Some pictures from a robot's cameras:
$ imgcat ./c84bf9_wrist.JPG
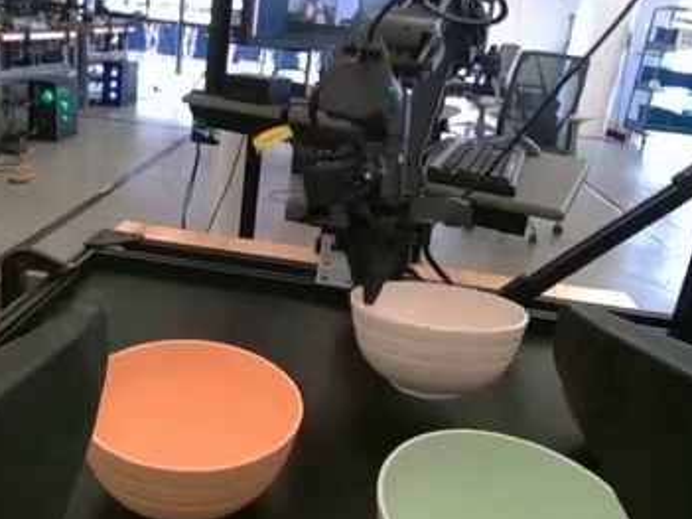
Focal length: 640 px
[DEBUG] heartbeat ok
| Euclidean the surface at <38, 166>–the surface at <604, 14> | 435 centimeters |
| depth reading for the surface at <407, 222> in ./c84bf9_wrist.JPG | 59 centimeters |
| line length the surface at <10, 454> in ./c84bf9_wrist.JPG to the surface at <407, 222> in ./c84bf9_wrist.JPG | 53 centimeters |
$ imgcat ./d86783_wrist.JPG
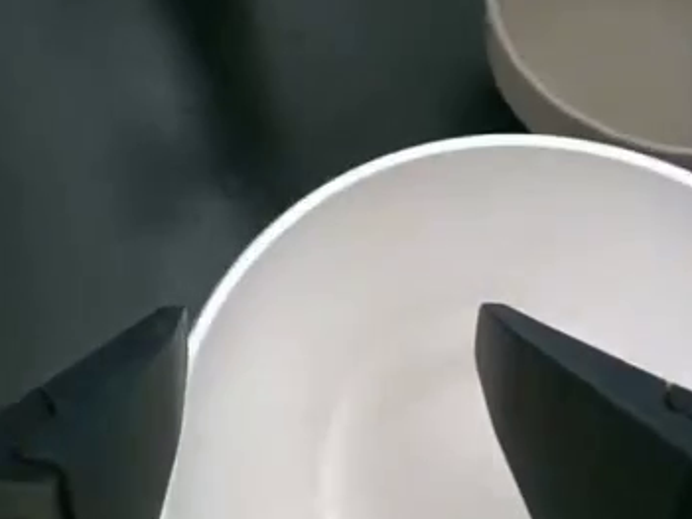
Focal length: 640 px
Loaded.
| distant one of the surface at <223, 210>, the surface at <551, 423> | The surface at <223, 210> |
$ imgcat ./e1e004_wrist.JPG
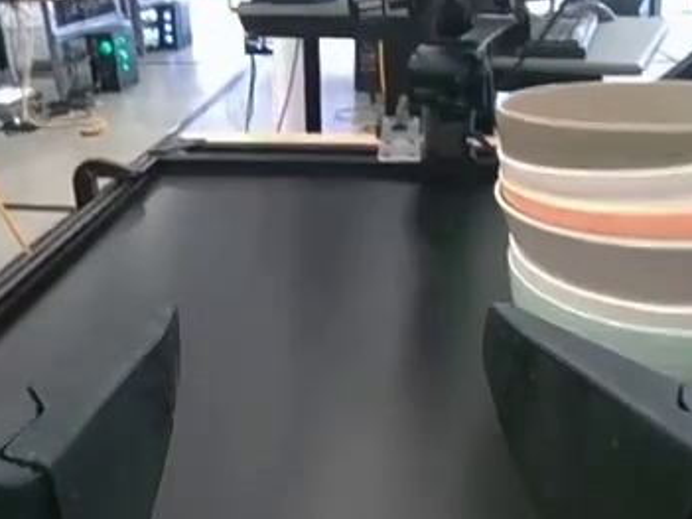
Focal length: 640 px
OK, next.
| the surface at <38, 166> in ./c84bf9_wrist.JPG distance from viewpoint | 382 centimeters |
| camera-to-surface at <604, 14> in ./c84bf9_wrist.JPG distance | 510 centimeters |
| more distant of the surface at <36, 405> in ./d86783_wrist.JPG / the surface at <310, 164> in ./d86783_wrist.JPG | The surface at <310, 164> in ./d86783_wrist.JPG |
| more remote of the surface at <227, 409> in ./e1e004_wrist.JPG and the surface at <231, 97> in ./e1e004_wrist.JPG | The surface at <231, 97> in ./e1e004_wrist.JPG |
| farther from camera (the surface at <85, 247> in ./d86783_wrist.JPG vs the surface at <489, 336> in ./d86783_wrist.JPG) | The surface at <85, 247> in ./d86783_wrist.JPG |
